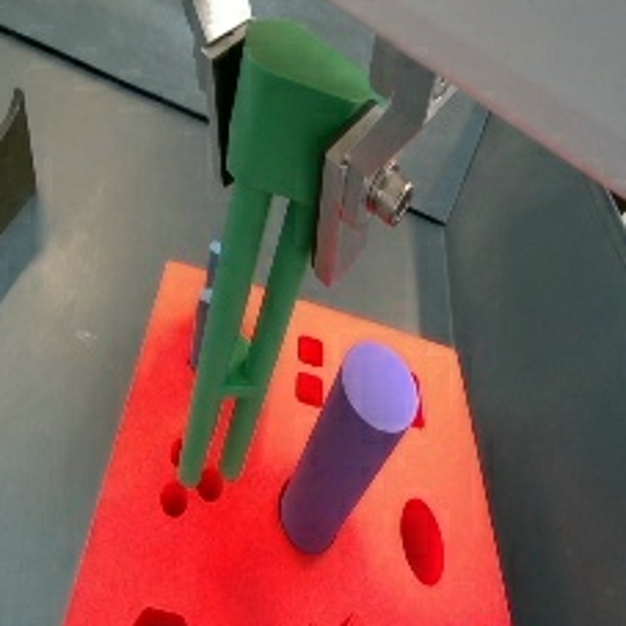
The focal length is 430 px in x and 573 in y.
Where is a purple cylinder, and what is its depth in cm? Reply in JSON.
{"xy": [373, 401], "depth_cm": 16.7}
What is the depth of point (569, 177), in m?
0.354
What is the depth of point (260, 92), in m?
0.114
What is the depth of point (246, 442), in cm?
19.1
